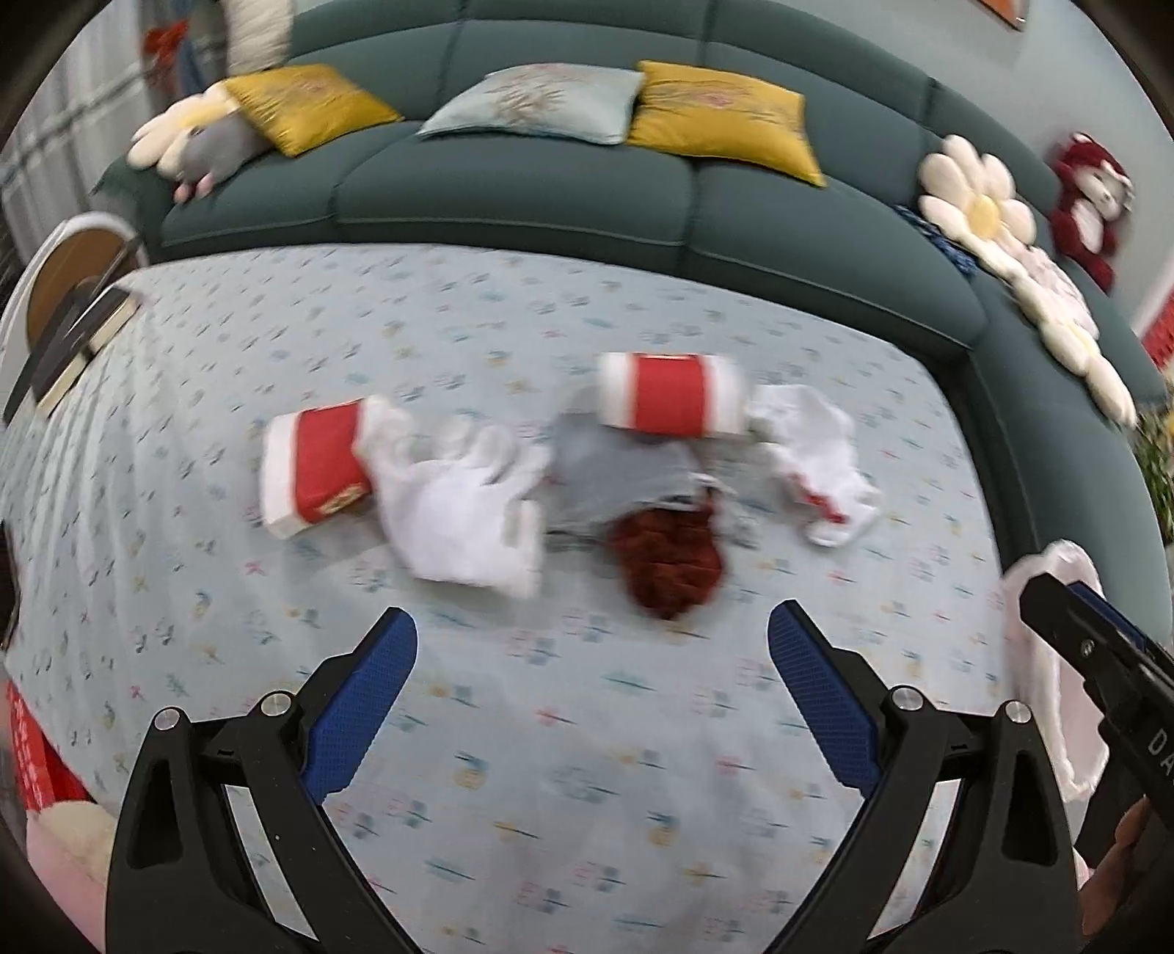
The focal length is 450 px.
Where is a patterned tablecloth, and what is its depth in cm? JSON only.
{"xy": [587, 808], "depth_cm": 17.2}
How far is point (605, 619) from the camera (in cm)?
22.7
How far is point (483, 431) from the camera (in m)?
0.278
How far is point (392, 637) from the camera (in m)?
0.099
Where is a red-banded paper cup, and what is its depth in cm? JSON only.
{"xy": [671, 395], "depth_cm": 26.3}
